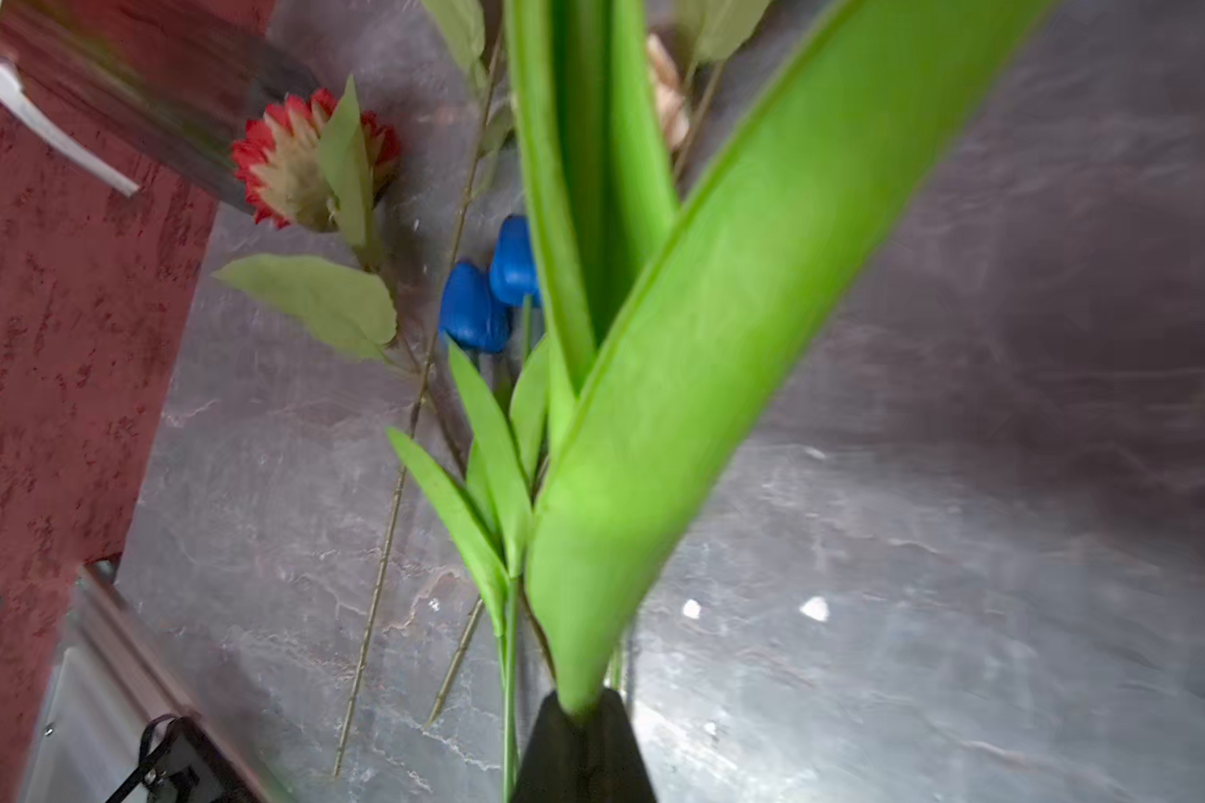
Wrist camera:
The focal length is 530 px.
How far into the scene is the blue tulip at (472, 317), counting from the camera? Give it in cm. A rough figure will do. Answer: 26
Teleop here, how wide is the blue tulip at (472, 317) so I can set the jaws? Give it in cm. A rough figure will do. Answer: 3
